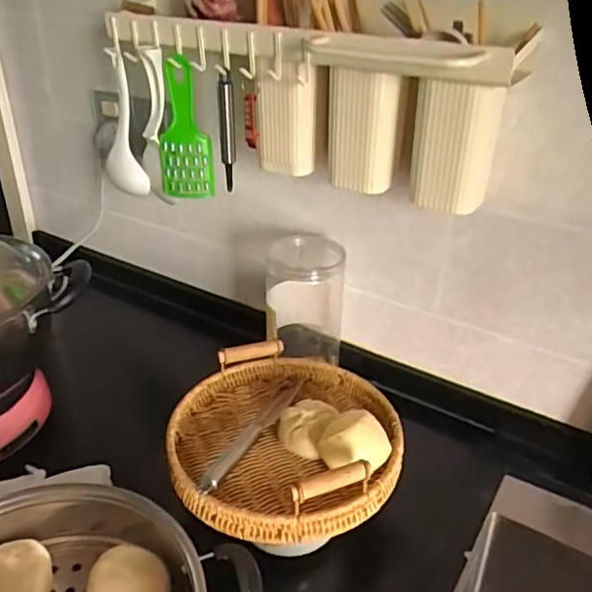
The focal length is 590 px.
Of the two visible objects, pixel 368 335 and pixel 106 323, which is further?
pixel 106 323

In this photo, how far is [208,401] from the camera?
2.158ft

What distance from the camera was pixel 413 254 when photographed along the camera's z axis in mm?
708

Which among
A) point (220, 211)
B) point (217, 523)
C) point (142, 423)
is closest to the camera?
point (217, 523)

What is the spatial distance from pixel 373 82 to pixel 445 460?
441 mm

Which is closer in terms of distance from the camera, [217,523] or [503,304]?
[217,523]

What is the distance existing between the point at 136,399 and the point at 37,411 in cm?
32.5

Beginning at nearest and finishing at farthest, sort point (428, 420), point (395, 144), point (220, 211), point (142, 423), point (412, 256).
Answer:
1. point (395, 144)
2. point (412, 256)
3. point (428, 420)
4. point (220, 211)
5. point (142, 423)

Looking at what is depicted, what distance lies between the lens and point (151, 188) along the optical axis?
2.598 feet

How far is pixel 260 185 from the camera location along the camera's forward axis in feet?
2.69

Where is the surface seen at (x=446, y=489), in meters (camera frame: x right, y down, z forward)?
(0.169, 0.218, 0.660)

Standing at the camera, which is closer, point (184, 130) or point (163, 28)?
point (163, 28)

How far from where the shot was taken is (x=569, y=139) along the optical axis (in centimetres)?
57.5

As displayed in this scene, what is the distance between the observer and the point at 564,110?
0.57 m

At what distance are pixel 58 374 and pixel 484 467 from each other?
0.71 metres

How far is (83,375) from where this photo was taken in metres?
1.02

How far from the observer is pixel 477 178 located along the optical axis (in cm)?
58.3

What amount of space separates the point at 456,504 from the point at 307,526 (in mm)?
214

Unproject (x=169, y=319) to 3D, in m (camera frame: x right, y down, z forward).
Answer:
(-0.220, 0.041, 1.015)

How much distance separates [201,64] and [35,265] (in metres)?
0.29

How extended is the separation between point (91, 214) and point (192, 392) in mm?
545

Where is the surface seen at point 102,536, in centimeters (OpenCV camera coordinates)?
(-19.5, 24.4, 59.0)

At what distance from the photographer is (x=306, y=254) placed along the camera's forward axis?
0.73 m
